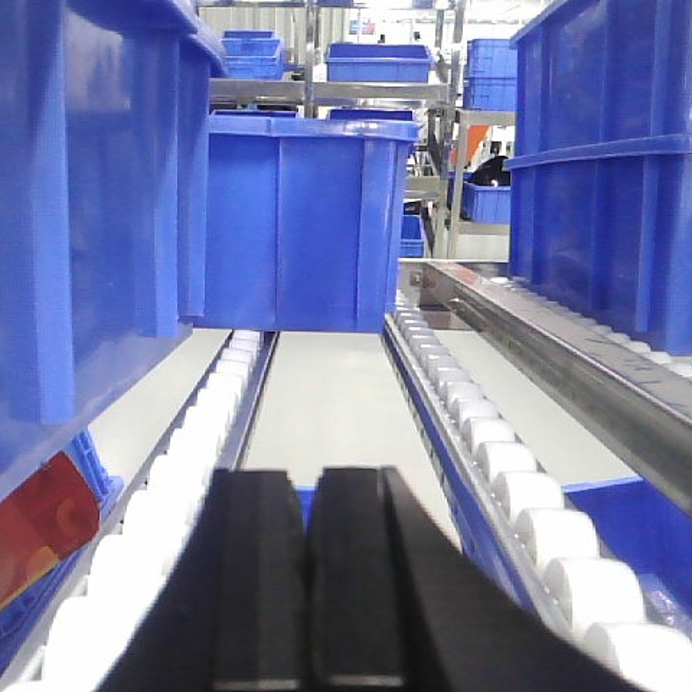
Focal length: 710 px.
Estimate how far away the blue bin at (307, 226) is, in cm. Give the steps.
Physical size: about 17.1 cm
Edges: (302, 329), (314, 120)
Size in pixels = sqrt((314 - 302)^2 + (329 - 120)^2) = 209 px
Depth = focal length * physical size / size in pixels = 710 * 17.1 / 209 = 58.1 cm
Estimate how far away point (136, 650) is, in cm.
7.3
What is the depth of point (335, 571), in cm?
8.5
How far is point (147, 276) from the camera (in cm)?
35.9
